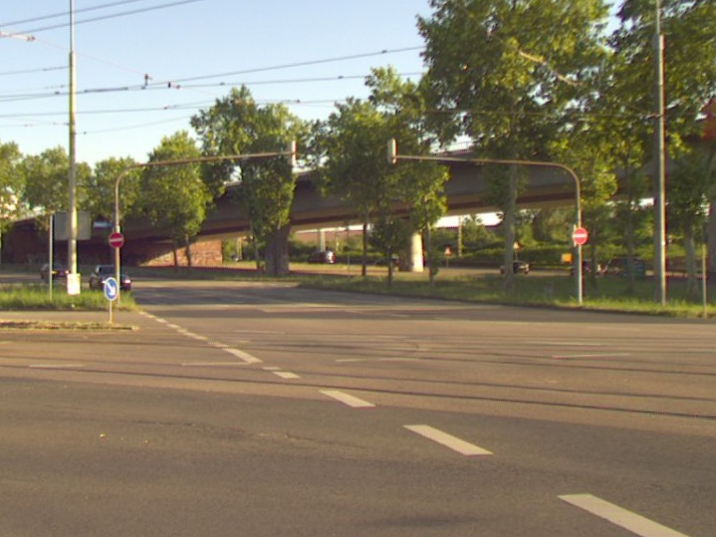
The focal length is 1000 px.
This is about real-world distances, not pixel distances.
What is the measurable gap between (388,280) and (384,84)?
13.0 meters

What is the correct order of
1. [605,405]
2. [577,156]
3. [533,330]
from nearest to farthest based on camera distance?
1. [605,405]
2. [533,330]
3. [577,156]

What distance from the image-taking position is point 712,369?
16.2 m

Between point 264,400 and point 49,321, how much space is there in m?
22.0

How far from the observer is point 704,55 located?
46.6 meters

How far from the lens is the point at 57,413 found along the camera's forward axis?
1041cm

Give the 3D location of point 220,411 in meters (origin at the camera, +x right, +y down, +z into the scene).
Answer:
(-1.48, 1.48, 10.58)

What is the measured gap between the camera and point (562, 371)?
1569 centimetres

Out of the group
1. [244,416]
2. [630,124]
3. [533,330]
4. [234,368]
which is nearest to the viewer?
[244,416]

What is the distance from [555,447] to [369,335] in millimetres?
16837

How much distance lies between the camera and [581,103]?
58439 mm

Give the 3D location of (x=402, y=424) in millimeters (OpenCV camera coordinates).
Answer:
(383, 1428, 9649)

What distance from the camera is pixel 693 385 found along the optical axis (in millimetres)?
13646

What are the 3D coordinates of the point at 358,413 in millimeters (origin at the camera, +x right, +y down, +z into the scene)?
(-34, 1454, 10530)

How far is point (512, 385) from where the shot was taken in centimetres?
1371

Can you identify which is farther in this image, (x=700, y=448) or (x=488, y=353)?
(x=488, y=353)

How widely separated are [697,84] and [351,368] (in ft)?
115

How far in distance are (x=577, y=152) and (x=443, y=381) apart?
55918mm

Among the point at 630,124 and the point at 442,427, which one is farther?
the point at 630,124

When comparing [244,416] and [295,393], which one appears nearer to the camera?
[244,416]

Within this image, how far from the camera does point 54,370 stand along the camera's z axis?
15.3 m

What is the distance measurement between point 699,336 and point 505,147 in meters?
23.1

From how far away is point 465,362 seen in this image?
55.7 ft
